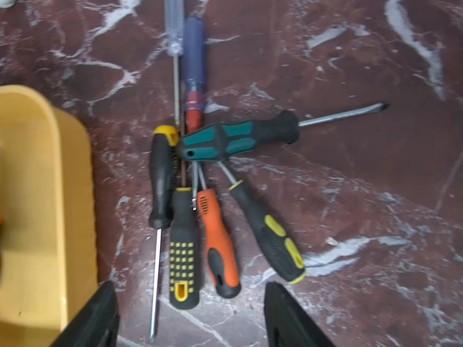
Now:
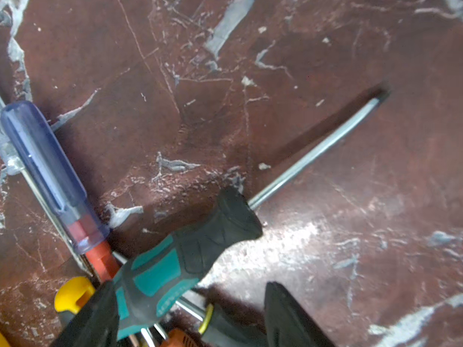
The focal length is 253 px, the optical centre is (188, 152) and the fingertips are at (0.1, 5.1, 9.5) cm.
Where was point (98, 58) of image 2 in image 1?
[247, 21]
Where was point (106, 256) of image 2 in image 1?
[199, 119]
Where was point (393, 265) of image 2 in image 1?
[356, 203]
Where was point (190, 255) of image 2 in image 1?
[257, 128]
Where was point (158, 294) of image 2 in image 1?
[233, 137]
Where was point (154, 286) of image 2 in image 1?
[233, 133]
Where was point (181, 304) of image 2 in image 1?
[226, 168]
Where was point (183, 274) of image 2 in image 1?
[250, 135]
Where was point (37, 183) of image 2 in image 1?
[180, 64]
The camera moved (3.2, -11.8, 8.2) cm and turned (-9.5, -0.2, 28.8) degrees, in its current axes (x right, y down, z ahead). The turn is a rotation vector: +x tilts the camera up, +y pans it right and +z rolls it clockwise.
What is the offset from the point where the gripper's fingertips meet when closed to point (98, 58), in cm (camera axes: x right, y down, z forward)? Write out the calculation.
In image 1: (247, 21)
Lens distortion: small, but non-square pixels can throw off triangulation
Depth by eye ≈ 13.3 cm
Right of the camera ≈ -4.8 cm
Down from the camera ≈ -4.6 cm
From the fingertips = (right, down, depth) - fingertips = (-4.8, -4.6, 13.3) - (0.1, 5.1, 9.5) = (-4.9, -9.7, 3.8) cm
Would the fingertips close on that exact spot? no
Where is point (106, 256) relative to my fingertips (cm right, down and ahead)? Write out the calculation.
In image 1: (199, 119)
Lens distortion: small
Corrected for the turn = (199, 119) rotated by (9.5, 0.2, -28.8) degrees = (172, 75)
Parallax in y = 75 - 256 = -181 px
Pixels from centre = 75 - 152 = -77 px
Depth = (focal length * move down - pixels from centre * move ahead) / parallax = (253 * (-11.8) - (-77) * 8.2) / (-181) = (-2985.4 - (-631.4)) / (-181) = -2354 / (-181) = 13.0 cm
Right of the camera ≈ -4.2 cm
Down from the camera ≈ 5.0 cm
From the fingertips = (right, down, depth) - fingertips = (-4.2, 5.0, 13.0) - (0.1, 5.1, 9.5) = (-4.3, -0.1, 3.5) cm
Would the fingertips close on that exact spot? no
